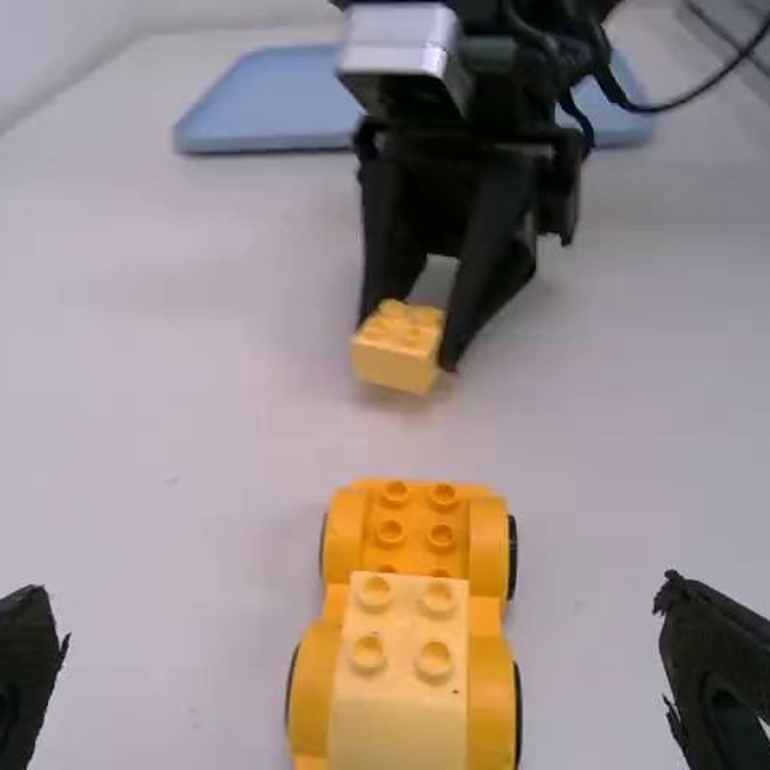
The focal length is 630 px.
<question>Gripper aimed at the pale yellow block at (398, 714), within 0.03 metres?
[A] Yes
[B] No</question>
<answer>[B] No</answer>
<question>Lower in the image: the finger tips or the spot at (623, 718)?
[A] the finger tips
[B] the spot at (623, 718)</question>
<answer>[B] the spot at (623, 718)</answer>
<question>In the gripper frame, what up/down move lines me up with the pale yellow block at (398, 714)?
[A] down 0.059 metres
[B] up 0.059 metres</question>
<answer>[A] down 0.059 metres</answer>
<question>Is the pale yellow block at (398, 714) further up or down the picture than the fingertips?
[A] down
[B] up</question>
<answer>[A] down</answer>
